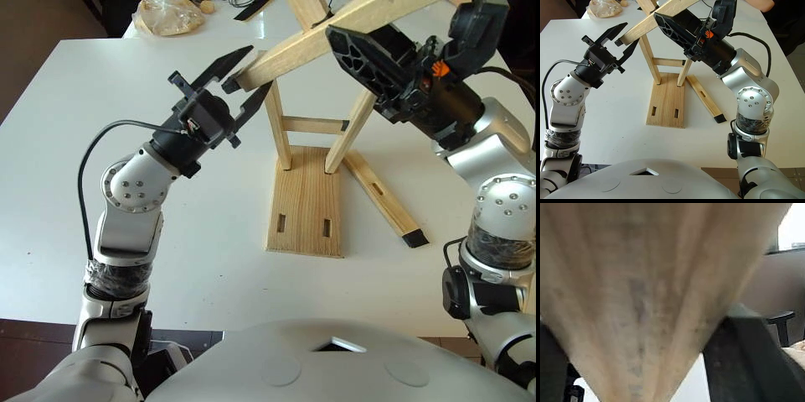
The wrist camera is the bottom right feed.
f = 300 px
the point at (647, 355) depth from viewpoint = 3.4 in
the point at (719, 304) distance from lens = 2.8 in
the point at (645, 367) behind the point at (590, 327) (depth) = 0.8 in
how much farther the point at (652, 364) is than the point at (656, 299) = 1.0 in
